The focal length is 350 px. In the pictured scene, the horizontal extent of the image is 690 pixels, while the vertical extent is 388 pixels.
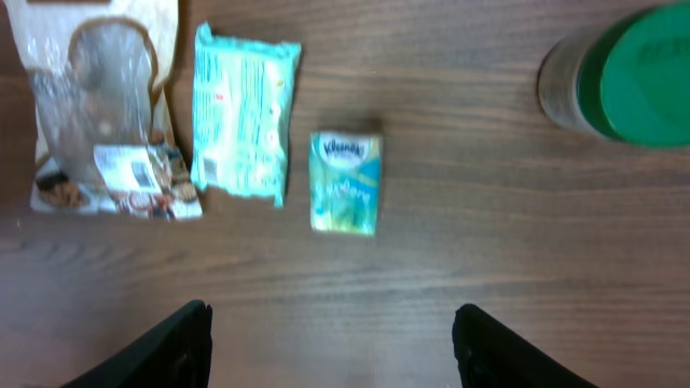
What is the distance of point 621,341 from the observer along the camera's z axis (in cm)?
28.3

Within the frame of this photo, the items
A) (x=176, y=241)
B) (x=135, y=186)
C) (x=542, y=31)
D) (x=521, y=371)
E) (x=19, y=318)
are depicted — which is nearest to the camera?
(x=521, y=371)

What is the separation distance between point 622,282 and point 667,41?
0.209 meters

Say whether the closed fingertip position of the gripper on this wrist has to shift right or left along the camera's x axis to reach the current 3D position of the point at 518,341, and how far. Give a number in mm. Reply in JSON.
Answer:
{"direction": "right", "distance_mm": 36}

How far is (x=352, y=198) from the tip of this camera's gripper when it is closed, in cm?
16.7

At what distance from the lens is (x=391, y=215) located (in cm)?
28.6

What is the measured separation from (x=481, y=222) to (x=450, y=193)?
0.034m

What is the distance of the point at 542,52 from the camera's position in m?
0.237

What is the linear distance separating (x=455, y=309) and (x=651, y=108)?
21.0 centimetres

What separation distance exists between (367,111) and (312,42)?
0.065m

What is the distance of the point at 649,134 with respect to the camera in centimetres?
14.6

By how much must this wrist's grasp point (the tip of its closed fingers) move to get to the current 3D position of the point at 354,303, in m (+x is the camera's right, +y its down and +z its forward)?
(0.011, 0.065, 0.221)

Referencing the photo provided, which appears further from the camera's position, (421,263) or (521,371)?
(421,263)

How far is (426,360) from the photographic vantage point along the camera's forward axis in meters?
0.320

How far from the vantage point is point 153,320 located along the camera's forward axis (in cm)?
36.2

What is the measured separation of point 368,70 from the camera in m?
0.259

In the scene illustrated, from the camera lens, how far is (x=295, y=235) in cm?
30.6

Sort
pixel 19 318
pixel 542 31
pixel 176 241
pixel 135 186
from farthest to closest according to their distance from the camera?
pixel 19 318 → pixel 176 241 → pixel 135 186 → pixel 542 31

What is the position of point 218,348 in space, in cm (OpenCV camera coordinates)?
(-12.7, 16.1, 35.7)

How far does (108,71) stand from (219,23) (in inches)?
3.57

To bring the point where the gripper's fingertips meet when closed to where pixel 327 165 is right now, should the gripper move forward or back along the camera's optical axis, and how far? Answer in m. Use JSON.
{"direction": "forward", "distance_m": 0.161}

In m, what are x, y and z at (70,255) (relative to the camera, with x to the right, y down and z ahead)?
(-0.279, 0.065, 0.356)

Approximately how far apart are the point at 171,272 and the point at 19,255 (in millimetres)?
178

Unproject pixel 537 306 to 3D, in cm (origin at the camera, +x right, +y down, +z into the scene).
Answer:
(16.2, 9.4, 28.7)

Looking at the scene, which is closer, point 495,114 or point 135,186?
point 495,114

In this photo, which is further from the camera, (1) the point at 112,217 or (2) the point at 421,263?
(1) the point at 112,217

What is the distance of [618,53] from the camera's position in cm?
14.0
